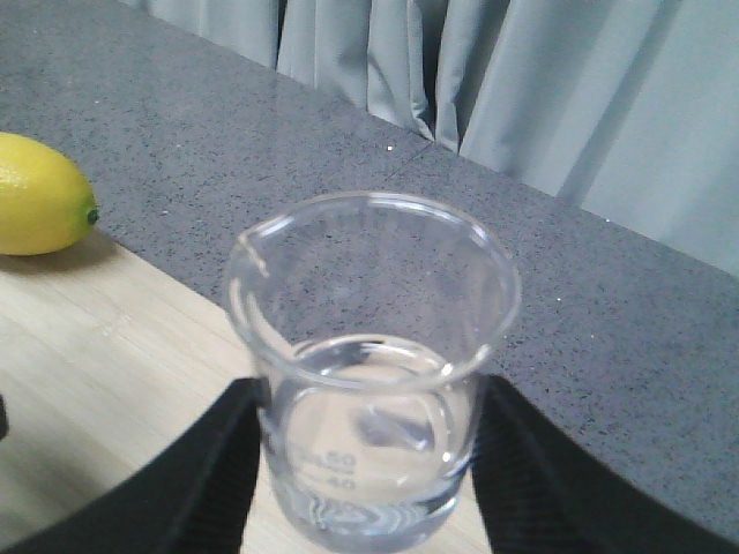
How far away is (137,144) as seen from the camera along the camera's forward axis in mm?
465

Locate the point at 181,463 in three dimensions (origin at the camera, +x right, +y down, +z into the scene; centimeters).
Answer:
(-2.8, 2.9, 8.2)

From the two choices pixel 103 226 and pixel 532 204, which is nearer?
pixel 103 226

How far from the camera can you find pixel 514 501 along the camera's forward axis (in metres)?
0.092

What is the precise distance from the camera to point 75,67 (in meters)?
0.544

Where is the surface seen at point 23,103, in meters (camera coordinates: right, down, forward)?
(-0.293, -0.136, 0.477)

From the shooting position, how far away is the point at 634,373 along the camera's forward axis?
14.98 inches

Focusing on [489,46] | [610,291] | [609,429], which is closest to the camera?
[609,429]

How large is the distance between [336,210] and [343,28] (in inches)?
19.98

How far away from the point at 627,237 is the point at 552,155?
0.104 metres

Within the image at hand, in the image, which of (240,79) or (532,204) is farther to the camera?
(240,79)

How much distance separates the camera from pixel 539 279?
438 mm

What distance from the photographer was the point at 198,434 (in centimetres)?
9.0

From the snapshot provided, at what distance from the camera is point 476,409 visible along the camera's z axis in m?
0.113

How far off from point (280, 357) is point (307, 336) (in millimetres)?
22

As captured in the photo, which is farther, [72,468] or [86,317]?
[86,317]

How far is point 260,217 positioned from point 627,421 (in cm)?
28.4

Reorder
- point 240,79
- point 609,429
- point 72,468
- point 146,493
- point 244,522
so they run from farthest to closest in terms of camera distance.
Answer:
point 240,79, point 609,429, point 72,468, point 244,522, point 146,493

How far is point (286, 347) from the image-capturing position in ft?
0.432

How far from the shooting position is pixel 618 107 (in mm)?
510

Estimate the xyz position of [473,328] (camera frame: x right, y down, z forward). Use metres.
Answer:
(0.023, 0.014, 0.128)

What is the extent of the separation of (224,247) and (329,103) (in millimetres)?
268

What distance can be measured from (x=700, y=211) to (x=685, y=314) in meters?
0.104
